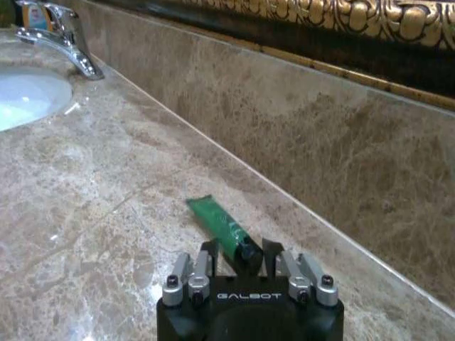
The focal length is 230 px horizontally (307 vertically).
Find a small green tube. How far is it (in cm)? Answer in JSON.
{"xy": [222, 226], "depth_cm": 23.6}
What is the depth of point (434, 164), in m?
0.183
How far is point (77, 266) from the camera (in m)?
0.215
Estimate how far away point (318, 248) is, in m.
0.241
